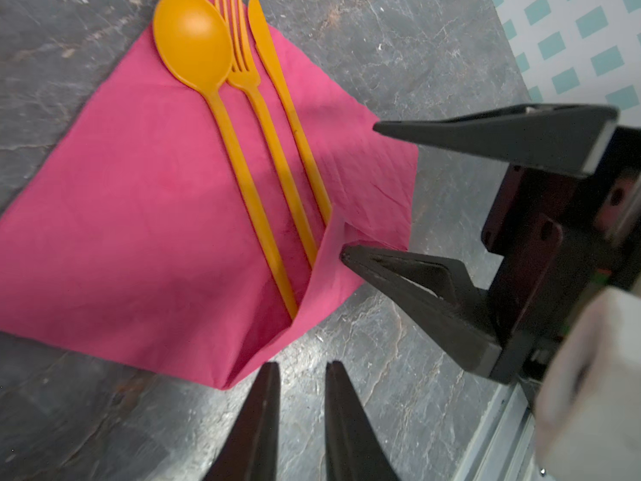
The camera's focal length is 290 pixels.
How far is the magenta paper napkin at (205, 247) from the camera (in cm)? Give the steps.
Real size ≈ 14.1 cm
Edges: (65, 136), (307, 329)
Size in pixels = √((307 - 65)² + (329 - 136)²) = 310 px
Distance = focal length × real size / size in pixels = 290 × 14.1 / 310 = 13.2 cm
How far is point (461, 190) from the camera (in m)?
0.292
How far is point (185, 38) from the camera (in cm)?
14.4
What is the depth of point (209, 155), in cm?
15.2
